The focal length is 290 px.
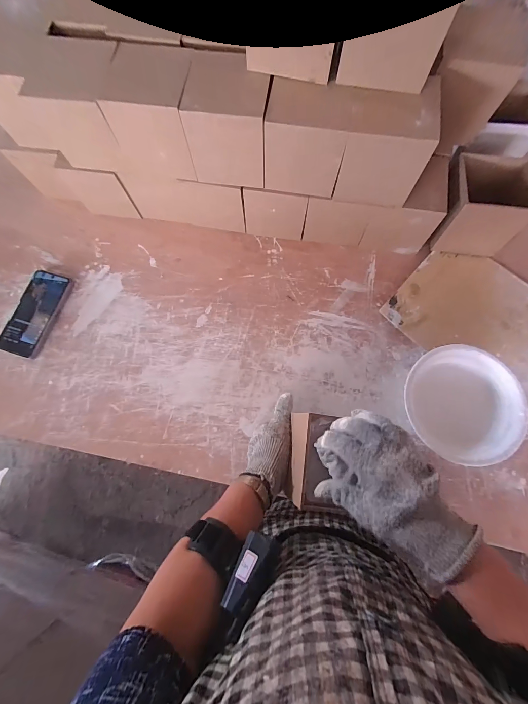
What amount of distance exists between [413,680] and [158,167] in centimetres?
61.0

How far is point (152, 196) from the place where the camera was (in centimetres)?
52.7

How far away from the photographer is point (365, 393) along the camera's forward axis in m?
0.49

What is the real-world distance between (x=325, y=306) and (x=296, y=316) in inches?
2.27

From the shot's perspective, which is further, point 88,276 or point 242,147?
point 88,276

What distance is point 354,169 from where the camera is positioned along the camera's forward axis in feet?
1.36

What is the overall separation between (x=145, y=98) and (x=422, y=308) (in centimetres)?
52.1

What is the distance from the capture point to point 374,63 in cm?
38.1

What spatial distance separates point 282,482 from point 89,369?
38.0cm

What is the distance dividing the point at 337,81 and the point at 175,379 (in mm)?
492

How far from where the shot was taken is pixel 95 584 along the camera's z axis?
0.88m

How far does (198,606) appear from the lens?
26.9 cm

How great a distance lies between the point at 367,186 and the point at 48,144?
20.16 inches

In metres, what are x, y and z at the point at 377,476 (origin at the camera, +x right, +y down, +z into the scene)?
(0.108, 0.118, 0.275)

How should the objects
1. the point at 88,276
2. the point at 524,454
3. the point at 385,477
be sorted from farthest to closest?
the point at 88,276 → the point at 524,454 → the point at 385,477

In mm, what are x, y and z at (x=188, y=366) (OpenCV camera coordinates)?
(-133, 25, 507)

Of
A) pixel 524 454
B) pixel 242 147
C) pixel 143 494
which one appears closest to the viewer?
pixel 242 147

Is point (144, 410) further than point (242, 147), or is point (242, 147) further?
point (144, 410)

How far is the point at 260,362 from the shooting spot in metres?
0.51

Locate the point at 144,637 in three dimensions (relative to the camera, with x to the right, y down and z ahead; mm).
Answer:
(-97, 230, 234)

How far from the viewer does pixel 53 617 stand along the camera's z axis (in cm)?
76.9

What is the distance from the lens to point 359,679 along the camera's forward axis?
15.8cm

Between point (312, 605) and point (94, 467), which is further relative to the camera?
point (94, 467)
